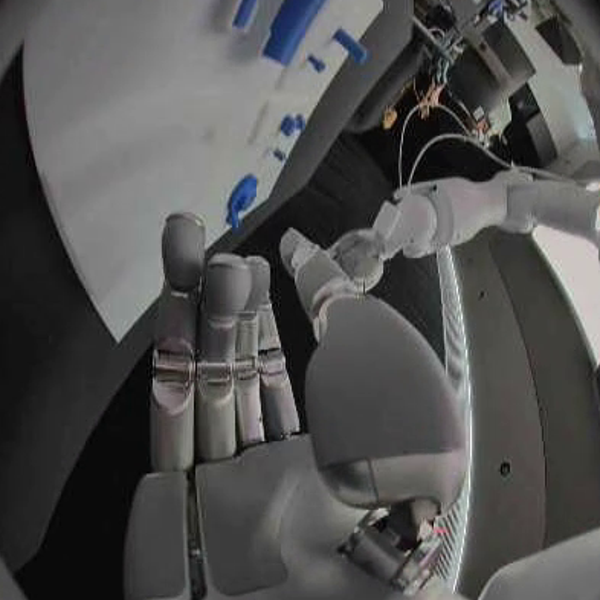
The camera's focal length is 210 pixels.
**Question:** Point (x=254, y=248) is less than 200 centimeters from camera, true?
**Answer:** yes

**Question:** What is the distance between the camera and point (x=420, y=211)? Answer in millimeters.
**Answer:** 311 millimeters

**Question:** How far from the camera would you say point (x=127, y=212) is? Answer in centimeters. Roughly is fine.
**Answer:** 13 centimeters

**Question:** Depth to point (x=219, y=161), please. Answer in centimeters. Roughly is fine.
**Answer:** 20 centimeters

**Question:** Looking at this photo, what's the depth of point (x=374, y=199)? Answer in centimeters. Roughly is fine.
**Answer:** 211 centimeters

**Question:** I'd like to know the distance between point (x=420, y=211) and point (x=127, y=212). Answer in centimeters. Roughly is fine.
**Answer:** 40 centimeters

